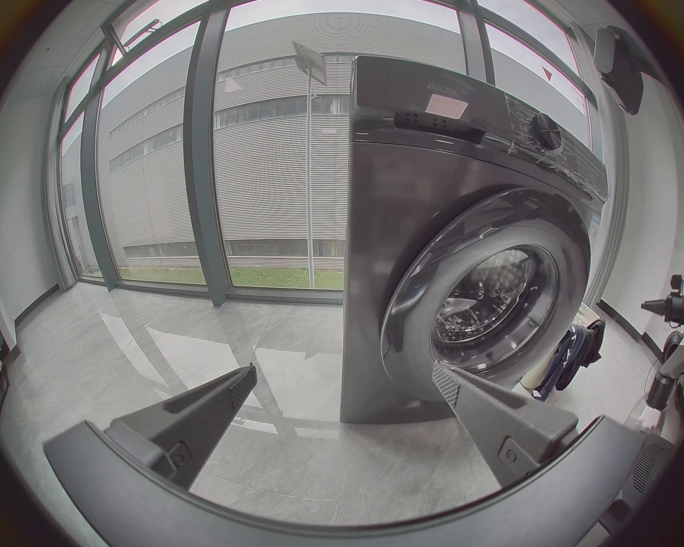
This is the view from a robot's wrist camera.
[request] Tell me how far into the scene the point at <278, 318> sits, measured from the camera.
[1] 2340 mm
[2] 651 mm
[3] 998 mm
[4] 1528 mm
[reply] 3
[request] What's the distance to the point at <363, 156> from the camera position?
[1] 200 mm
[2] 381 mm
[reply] 1
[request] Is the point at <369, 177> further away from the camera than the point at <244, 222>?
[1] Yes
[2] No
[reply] 2
